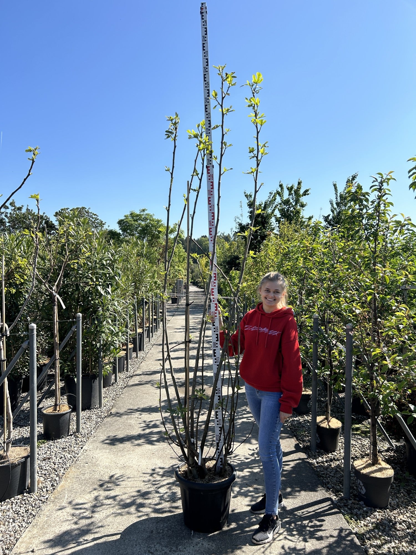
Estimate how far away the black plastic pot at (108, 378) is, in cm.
659.8
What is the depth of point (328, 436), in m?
3.928
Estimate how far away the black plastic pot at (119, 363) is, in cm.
766.0
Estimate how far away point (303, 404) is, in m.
5.031
